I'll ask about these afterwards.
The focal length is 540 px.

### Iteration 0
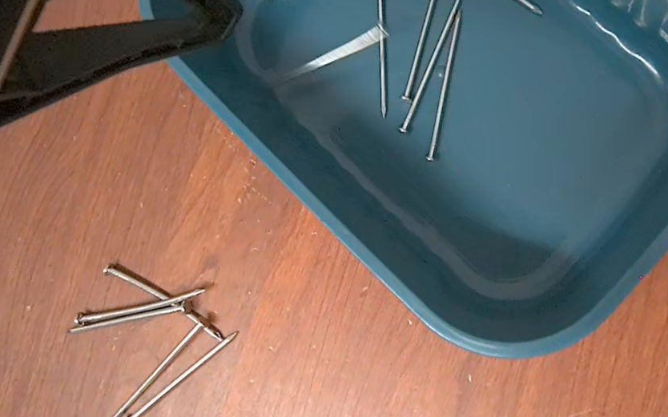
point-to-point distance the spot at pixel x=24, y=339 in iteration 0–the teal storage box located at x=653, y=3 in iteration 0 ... 34.9 centimeters
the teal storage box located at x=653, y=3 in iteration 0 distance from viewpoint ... 20.1 centimeters

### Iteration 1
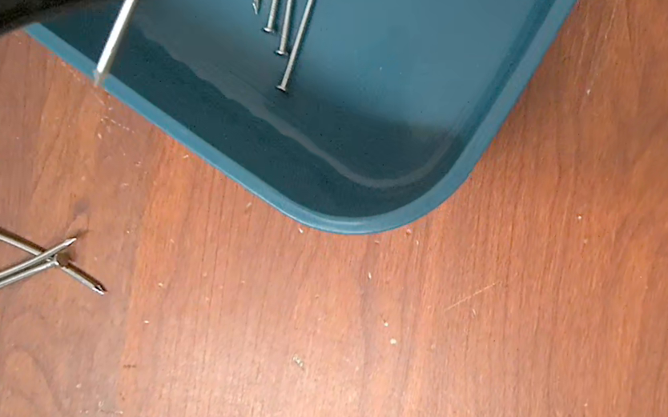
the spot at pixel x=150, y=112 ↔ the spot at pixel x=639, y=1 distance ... 20.4 centimeters
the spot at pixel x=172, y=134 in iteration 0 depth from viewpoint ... 30.9 centimeters

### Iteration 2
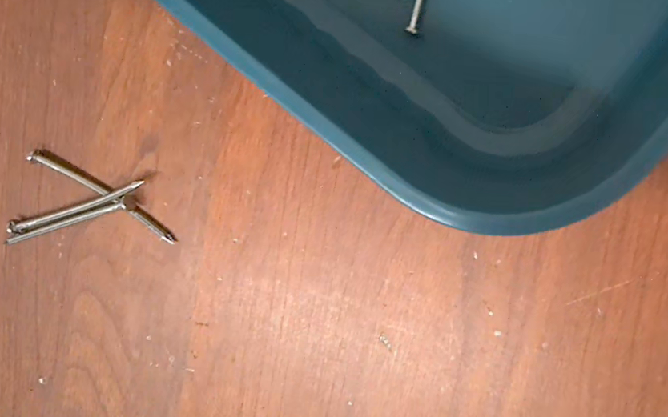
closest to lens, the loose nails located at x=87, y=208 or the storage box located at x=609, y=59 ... the storage box
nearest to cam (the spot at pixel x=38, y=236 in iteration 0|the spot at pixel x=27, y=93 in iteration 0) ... the spot at pixel x=27, y=93 in iteration 0

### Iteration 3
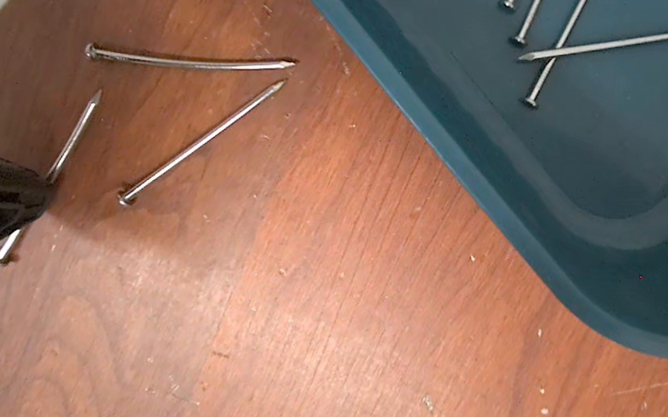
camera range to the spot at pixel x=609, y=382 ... 19.0 centimeters
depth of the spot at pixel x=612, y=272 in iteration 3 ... 16.8 centimeters
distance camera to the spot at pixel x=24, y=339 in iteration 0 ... 32.8 centimeters
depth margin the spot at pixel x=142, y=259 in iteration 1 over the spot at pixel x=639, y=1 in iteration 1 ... 6.7 centimeters
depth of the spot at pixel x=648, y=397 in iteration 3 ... 18.7 centimeters
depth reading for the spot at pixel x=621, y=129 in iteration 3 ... 17.4 centimeters
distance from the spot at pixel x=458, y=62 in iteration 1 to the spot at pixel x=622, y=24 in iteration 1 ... 7.5 centimeters
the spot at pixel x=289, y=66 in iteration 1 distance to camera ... 26.1 centimeters
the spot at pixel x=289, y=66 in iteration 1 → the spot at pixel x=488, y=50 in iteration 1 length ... 9.4 centimeters
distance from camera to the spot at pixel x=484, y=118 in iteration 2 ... 22.1 centimeters
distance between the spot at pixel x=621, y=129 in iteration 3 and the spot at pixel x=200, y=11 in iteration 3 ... 15.3 centimeters
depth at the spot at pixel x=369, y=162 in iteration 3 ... 19.8 centimeters
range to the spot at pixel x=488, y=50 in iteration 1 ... 24.4 centimeters
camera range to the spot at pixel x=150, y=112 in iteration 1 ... 20.7 centimeters
